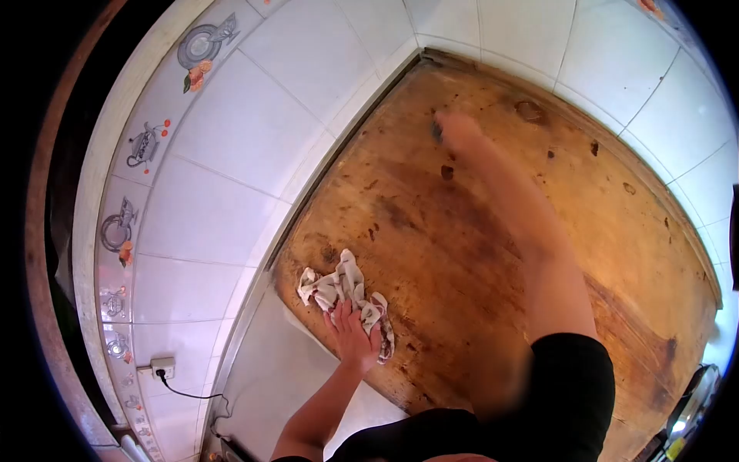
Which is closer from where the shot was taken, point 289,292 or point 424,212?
point 424,212

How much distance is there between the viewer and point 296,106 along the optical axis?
15.86 inches

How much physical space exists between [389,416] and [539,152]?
702 mm

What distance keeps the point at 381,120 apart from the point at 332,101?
131 mm

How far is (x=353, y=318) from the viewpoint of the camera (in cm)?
44.5

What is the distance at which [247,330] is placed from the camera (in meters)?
0.609

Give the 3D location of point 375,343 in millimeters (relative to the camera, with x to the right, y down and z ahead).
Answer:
(-26, 210, 431)

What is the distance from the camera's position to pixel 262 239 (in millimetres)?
538

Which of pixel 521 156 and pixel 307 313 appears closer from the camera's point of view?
pixel 521 156

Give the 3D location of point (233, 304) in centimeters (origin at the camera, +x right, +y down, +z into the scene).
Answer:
(-44.4, 19.4, 54.7)

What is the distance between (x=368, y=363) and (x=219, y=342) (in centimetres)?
53.2

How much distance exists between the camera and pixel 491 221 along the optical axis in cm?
42.6

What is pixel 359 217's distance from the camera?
511 millimetres

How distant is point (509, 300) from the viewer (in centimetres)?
39.4

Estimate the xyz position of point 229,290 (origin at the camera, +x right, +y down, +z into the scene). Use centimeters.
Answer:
(-43.4, 14.6, 52.7)

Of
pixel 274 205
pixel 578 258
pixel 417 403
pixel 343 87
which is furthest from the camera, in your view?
pixel 274 205

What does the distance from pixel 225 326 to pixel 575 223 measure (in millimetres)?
948

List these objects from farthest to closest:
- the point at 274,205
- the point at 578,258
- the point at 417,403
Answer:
the point at 274,205
the point at 417,403
the point at 578,258

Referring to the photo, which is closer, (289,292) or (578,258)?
(578,258)

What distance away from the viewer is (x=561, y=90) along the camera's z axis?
0.358 meters

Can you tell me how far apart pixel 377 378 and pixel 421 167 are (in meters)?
0.465

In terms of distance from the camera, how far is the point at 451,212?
1.493ft

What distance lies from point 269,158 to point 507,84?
59.3cm
